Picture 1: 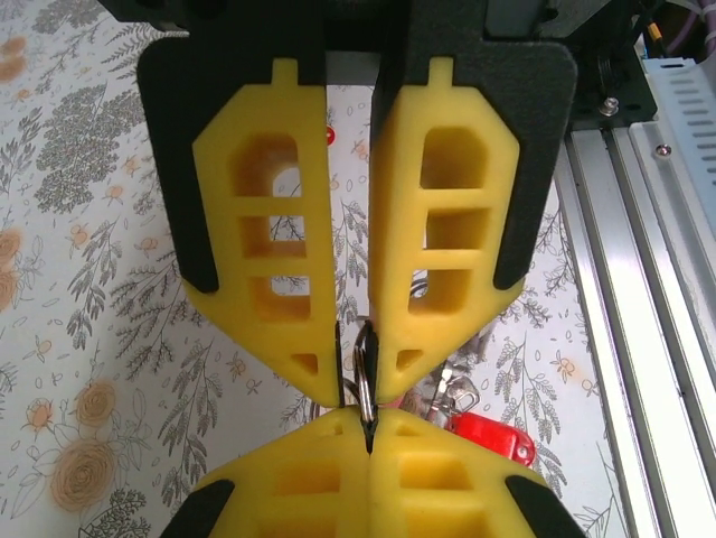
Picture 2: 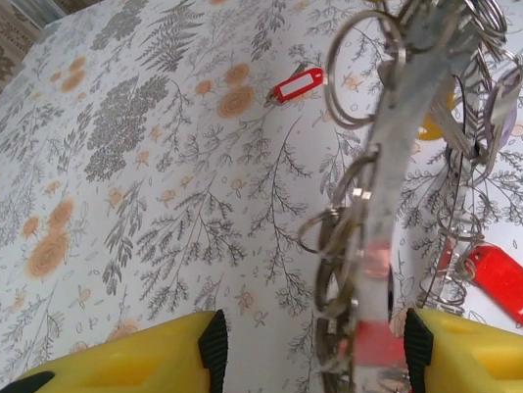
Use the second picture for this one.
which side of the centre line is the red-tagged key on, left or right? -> right
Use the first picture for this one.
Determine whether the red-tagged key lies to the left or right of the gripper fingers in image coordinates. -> right
